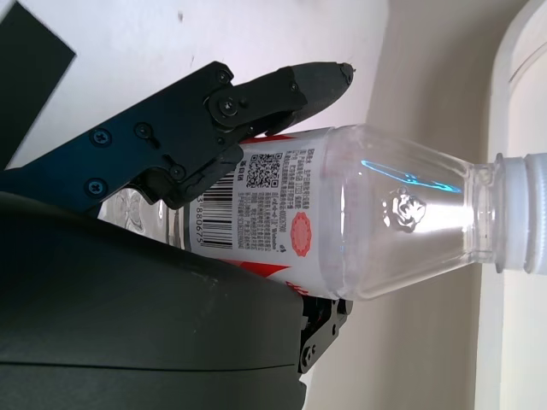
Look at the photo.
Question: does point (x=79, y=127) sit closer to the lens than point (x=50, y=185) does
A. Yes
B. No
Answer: B

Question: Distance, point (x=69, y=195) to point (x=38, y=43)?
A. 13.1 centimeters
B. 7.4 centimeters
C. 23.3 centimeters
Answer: A

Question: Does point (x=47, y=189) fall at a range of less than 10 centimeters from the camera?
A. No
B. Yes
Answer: B

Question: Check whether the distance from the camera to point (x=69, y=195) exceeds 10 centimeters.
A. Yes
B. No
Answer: B

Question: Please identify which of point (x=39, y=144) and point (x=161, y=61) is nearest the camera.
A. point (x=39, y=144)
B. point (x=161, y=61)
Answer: A

